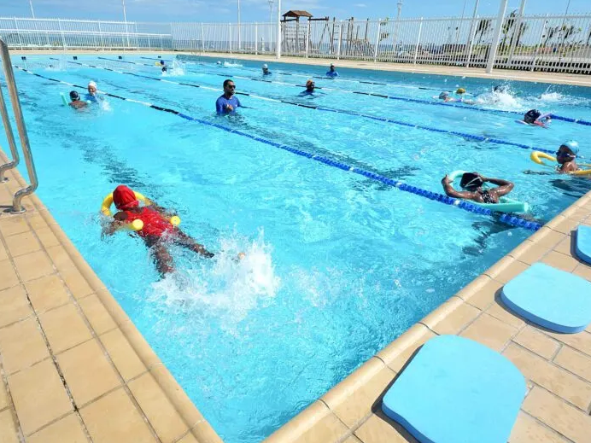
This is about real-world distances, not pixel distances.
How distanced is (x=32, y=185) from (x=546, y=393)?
3928mm

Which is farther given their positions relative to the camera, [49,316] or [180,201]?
[180,201]

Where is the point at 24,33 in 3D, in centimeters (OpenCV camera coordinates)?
(-1932, -1339, 2459)

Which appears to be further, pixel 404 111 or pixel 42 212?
pixel 404 111

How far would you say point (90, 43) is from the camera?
2785 cm

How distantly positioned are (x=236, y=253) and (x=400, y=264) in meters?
1.79

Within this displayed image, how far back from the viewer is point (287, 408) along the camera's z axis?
258 cm

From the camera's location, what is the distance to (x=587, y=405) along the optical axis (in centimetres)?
177

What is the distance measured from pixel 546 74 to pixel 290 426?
18.1 metres

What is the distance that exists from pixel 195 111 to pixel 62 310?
9.77 m

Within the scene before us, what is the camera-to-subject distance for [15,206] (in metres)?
3.17

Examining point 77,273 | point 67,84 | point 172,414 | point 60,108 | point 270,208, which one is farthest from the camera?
point 67,84

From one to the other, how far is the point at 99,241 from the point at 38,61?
2350cm

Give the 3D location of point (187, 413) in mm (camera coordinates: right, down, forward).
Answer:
(-471, 824, 1613)

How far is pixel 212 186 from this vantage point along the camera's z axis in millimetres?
5956

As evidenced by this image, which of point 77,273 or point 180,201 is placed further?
point 180,201

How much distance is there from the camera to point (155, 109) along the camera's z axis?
10718 mm

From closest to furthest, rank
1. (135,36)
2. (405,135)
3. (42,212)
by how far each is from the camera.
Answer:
(42,212) < (405,135) < (135,36)

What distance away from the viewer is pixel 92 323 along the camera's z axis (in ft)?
6.68

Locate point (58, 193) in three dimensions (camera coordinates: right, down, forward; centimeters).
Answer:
(-375, -45, 562)

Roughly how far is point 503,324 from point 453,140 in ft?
23.3

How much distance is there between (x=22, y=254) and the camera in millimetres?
2617

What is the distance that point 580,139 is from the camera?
356 inches
